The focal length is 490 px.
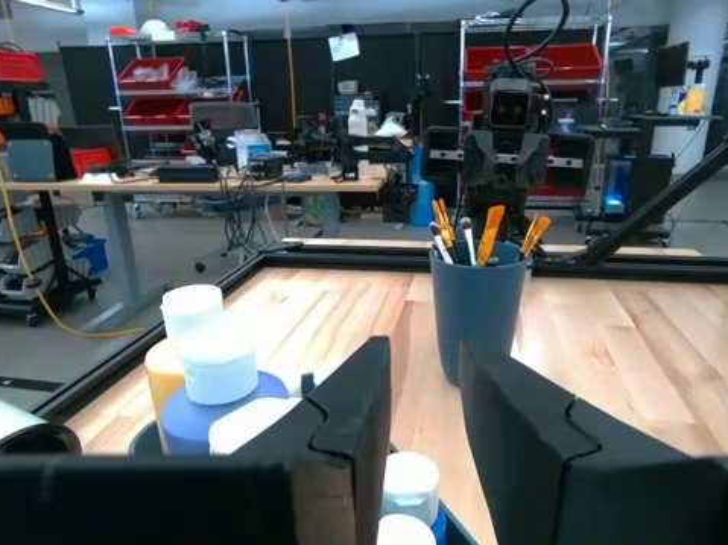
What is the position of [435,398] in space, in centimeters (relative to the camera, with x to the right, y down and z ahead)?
(6.6, 11.5, 44.6)

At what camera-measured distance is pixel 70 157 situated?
8.388ft

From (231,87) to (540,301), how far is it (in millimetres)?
5120

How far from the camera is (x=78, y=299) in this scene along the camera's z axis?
319.8 centimetres

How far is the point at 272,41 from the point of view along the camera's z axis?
16.580ft

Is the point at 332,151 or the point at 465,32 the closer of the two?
the point at 332,151

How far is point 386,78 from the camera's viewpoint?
4995mm

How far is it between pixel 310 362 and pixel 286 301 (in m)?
0.184

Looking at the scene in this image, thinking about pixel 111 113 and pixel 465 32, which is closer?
pixel 465 32

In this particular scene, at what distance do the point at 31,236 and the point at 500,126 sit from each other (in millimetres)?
3054

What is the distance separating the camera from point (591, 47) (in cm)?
457.1

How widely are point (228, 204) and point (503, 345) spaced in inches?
99.02

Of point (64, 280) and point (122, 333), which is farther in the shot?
point (64, 280)

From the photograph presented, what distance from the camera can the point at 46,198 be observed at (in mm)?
2834

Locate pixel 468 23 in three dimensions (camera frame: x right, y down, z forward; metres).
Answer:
(1.025, -2.423, 4.749)

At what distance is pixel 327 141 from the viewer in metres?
2.310

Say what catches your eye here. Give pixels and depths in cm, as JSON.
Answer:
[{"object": "bottles", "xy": [213, 357], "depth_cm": 22.8}]

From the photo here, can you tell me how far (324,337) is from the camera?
0.575 m
